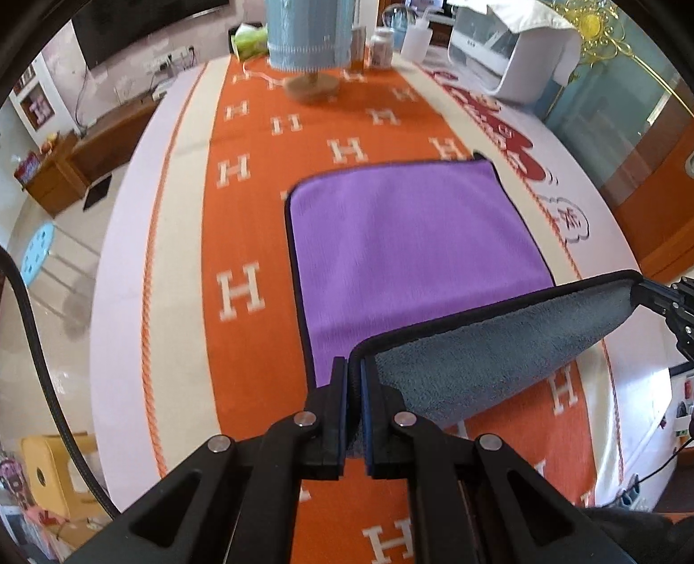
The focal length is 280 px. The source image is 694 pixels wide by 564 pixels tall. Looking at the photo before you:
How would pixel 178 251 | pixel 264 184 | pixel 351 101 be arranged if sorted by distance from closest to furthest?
pixel 178 251 < pixel 264 184 < pixel 351 101

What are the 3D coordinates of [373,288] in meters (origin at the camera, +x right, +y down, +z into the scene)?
(0.023, 0.006, 0.246)

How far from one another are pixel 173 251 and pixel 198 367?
0.444 feet

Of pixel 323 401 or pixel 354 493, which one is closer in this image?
pixel 323 401

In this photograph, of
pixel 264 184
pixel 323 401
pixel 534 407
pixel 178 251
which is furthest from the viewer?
pixel 264 184

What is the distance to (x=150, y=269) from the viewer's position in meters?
0.253

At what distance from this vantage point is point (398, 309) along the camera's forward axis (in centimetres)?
23.8

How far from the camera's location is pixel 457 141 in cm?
36.2

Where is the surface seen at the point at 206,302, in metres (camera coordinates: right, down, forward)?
(-0.135, 0.018, 0.240)

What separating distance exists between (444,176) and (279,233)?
213 mm

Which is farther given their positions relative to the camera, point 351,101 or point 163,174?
point 351,101

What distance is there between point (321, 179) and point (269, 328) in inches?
6.92

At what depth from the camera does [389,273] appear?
253 mm

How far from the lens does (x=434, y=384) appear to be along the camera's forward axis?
11.7 cm

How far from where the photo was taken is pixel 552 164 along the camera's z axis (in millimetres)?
377

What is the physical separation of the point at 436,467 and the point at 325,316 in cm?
18.5

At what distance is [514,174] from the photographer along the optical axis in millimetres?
343

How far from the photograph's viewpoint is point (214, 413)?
19.8 cm

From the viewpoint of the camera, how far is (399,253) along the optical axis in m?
0.263

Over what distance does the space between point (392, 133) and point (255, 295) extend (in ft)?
0.965

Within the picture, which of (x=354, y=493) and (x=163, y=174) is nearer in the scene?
(x=354, y=493)

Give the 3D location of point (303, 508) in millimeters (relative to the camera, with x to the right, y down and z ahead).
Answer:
(-37, 185, 168)

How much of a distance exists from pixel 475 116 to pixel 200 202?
0.487 metres
